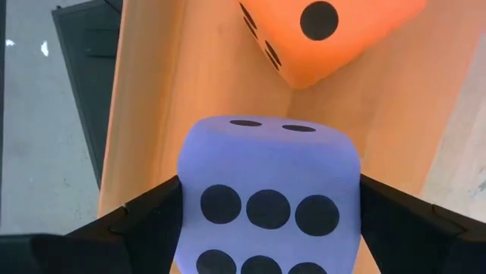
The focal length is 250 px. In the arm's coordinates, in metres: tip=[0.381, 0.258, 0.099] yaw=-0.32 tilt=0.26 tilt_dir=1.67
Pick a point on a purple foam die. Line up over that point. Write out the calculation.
Purple foam die: pixel (266, 199)
Going straight down, the gripper lands at: (267, 182)
Gap right in the picture ~ 0.000 m
Gap up in the picture ~ 0.000 m
Picture right, in the arm's axes = (cos(yaw), sin(yaw)) = (cos(-0.32), sin(-0.32)) = (0.949, -0.315)
Picture up, in the arm's axes = (-sin(yaw), cos(yaw)) = (0.315, 0.949)
Move = gap right * picture right + gap up * picture up = 0.000 * (0.949, -0.315) + 0.000 * (0.315, 0.949) = (0.000, 0.000) m
Goal = tip + move = (0.381, 0.258) + (0.000, 0.000) = (0.381, 0.258) m
Length of the move = sqrt(0.000**2 + 0.000**2) = 0.000 m
Lined up to begin with (within 0.02 m)? 0.000 < 0.02, so yes
